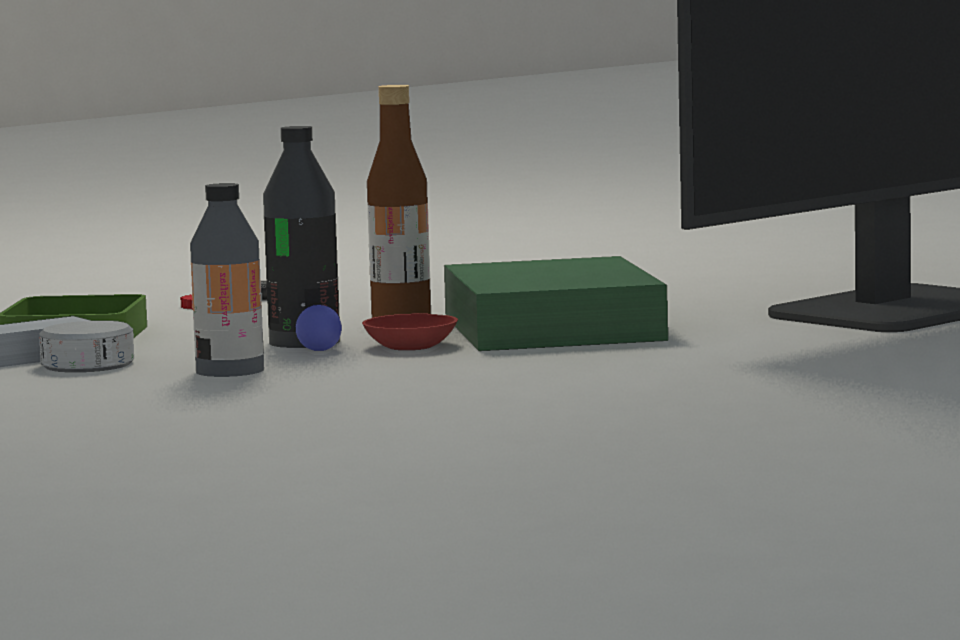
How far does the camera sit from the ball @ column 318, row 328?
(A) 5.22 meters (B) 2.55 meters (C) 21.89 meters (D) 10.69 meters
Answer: (B) 2.55 meters
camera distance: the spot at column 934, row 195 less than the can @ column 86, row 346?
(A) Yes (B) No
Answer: (B) No
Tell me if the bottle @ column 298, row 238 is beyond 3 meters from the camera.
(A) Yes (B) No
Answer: (B) No
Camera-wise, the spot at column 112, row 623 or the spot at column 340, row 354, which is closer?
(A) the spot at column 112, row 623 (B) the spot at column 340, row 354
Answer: (A) the spot at column 112, row 623
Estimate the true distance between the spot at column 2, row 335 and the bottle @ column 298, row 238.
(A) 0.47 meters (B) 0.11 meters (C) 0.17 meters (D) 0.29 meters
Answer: (D) 0.29 meters
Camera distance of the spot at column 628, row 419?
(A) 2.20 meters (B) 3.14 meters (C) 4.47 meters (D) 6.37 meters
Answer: (A) 2.20 meters
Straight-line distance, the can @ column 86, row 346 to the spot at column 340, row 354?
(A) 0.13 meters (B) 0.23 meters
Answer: (B) 0.23 meters
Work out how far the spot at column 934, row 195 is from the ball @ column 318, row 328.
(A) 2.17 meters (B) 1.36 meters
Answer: (B) 1.36 meters
